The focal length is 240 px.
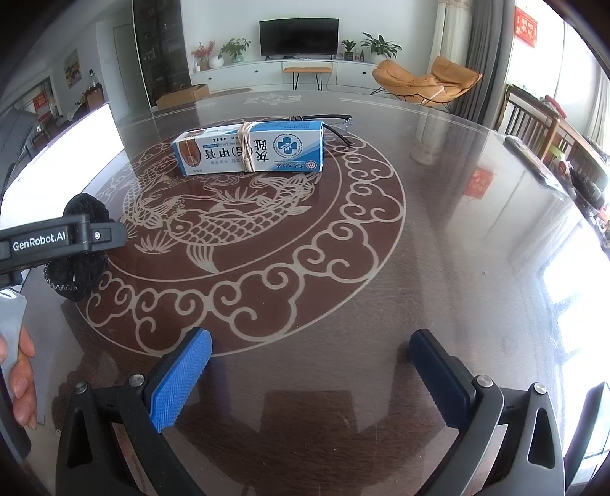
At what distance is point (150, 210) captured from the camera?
0.572ft

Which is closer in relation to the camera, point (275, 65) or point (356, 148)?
point (356, 148)

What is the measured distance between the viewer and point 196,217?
0.166 m

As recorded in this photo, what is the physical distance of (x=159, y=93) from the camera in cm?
208.2

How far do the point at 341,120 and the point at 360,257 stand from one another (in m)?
0.240

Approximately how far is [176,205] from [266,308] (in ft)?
0.424

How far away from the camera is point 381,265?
0.140 meters

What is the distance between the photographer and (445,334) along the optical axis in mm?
112

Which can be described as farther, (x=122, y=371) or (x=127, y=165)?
(x=127, y=165)

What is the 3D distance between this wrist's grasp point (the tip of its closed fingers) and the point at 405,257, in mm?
75

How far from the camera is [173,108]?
0.415 m

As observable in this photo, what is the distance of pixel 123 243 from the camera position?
0.433 feet

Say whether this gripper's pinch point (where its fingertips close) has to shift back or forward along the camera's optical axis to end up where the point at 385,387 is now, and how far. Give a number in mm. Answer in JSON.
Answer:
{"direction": "back", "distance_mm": 31}

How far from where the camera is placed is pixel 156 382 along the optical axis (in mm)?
61

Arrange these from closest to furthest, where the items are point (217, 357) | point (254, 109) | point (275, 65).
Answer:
point (217, 357) → point (254, 109) → point (275, 65)

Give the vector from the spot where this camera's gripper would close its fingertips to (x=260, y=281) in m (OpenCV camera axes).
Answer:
(-0.029, -0.025, 0.004)

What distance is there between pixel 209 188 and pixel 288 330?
145 millimetres

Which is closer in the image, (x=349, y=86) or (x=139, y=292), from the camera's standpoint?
(x=139, y=292)

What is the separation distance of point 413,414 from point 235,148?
0.224 meters

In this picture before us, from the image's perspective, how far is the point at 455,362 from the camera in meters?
0.073

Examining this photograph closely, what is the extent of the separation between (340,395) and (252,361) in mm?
45

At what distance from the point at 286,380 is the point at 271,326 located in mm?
30

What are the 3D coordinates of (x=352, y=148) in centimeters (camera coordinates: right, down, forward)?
(4.8, -12.3, 23.0)

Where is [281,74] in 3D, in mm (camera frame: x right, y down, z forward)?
(-299, -2061, 1958)

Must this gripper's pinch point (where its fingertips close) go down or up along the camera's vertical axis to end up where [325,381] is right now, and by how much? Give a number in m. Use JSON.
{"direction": "down", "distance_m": 0.020}

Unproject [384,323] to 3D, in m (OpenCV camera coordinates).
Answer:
(0.040, 0.033, 0.118)

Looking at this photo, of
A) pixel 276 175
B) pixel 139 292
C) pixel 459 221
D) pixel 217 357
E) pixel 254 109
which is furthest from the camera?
pixel 254 109
